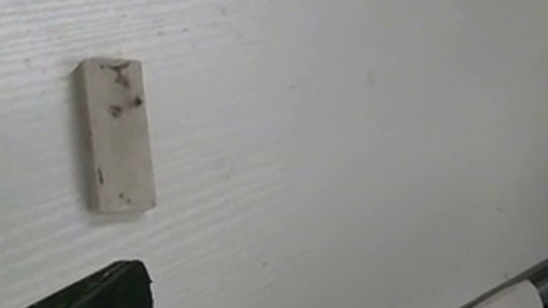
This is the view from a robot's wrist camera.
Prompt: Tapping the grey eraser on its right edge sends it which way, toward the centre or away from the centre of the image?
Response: away from the centre

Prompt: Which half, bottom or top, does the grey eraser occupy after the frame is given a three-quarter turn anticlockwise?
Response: top

